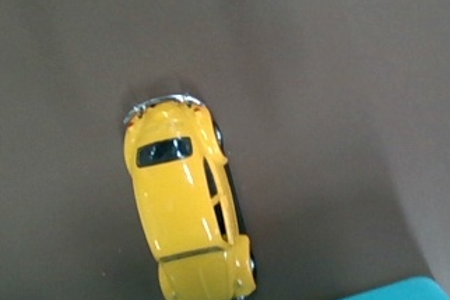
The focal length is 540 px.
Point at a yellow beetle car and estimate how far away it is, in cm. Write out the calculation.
Position in the image: (176, 163)
Endpoints: (140, 214), (232, 189)
Size in pixels = √((232 - 140)² + (214 - 189)²) = 95 px
Physical size ≈ 4.5 cm
Depth = focal length × physical size / size in pixels = 540 × 4.5 / 95 = 25.6 cm
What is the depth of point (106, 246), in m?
0.286
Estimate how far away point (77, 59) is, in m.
0.269
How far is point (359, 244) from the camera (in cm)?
28.7
